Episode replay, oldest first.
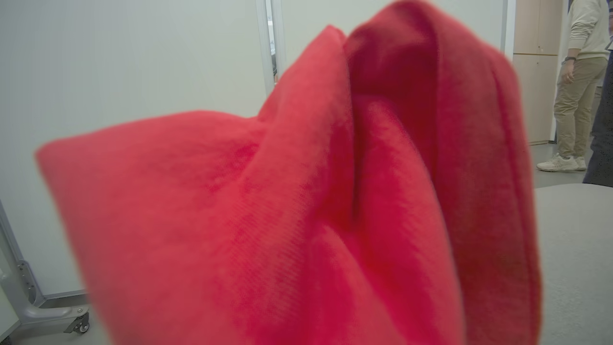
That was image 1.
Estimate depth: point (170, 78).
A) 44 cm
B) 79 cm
B) 79 cm
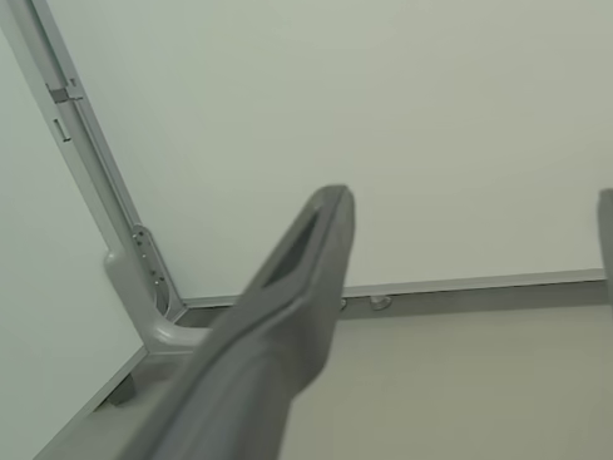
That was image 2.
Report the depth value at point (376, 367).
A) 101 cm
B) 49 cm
A) 101 cm
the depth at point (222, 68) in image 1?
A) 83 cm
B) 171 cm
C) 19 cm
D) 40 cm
A) 83 cm
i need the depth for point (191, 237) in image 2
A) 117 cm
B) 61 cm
A) 117 cm
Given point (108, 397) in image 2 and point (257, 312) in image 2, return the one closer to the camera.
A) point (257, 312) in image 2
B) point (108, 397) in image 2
A) point (257, 312) in image 2
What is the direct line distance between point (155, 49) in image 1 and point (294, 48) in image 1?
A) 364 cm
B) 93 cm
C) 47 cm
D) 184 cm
C) 47 cm
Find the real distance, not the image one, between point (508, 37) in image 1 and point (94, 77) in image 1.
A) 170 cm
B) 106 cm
A) 170 cm
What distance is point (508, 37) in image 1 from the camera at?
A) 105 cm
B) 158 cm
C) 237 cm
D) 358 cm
A) 105 cm
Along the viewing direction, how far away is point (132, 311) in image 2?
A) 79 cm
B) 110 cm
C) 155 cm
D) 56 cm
B) 110 cm
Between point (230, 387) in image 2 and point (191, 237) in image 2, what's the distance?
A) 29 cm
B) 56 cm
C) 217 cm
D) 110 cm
D) 110 cm
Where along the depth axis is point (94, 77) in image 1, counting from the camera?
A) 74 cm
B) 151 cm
A) 74 cm
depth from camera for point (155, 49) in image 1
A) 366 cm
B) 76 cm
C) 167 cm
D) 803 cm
B) 76 cm
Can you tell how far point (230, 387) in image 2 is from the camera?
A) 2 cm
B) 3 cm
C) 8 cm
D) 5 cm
C) 8 cm
